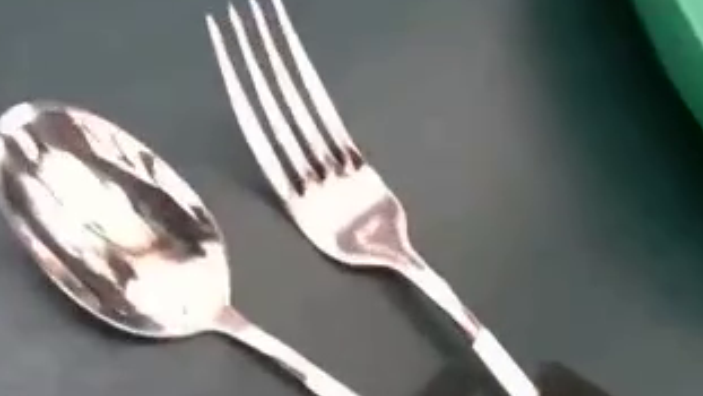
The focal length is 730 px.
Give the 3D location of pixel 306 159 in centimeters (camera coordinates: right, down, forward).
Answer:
(-1.0, -0.9, 18.1)

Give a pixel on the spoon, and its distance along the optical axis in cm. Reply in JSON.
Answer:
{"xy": [120, 238], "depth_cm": 14.7}

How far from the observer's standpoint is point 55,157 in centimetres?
14.6

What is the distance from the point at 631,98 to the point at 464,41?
5.9 centimetres

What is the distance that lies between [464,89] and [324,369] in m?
0.09

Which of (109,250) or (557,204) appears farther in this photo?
(557,204)

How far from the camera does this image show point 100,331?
153mm

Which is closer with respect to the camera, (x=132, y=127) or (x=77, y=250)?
(x=77, y=250)

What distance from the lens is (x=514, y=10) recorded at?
228 millimetres

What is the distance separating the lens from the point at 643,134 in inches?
8.84

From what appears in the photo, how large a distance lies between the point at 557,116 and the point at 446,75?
3.6cm

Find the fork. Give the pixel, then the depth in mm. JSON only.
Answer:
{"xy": [301, 150], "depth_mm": 182}

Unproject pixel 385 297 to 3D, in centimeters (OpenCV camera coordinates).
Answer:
(0.9, 2.4, 17.5)

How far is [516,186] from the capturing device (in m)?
0.20

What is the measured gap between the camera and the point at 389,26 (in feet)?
0.69

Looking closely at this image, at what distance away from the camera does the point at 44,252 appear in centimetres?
14.5

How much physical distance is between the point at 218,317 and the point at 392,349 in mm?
41

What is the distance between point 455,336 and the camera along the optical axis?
17.6cm

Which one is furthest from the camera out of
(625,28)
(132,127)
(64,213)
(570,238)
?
(625,28)
